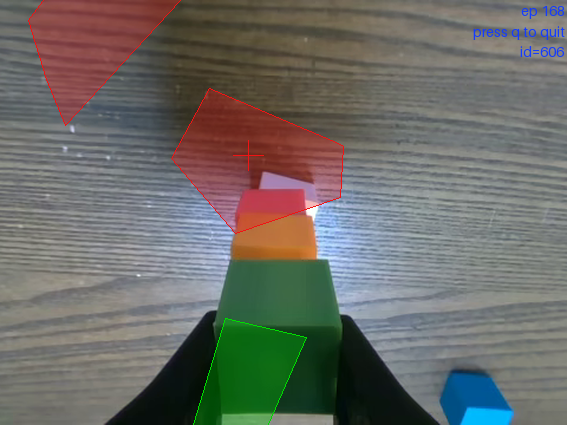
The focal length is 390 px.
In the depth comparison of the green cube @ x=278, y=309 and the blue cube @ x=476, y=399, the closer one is the green cube.
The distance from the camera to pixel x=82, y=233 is 19.8 cm.
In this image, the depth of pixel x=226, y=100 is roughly 17.4 cm.
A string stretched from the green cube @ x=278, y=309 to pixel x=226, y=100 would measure 11.7 cm.
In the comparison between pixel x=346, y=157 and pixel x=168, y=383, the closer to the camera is pixel x=168, y=383.
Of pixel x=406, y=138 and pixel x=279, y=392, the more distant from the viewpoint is pixel x=406, y=138.
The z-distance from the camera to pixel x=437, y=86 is 17.2 cm.
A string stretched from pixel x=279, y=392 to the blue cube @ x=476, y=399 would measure 18.3 cm.
